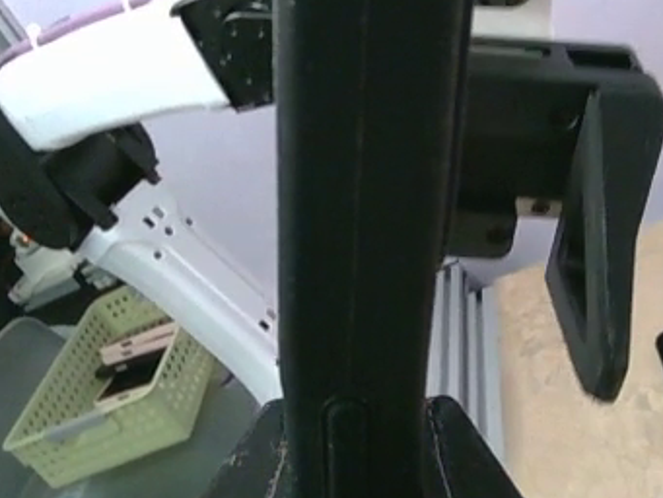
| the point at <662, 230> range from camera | 723 mm |
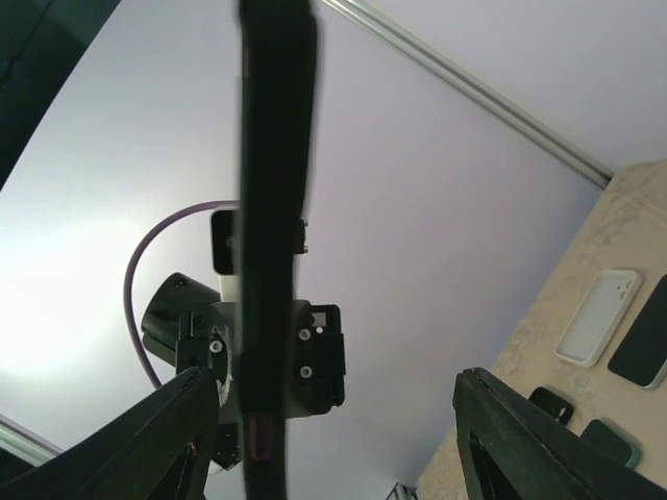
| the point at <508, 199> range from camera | 790 mm |
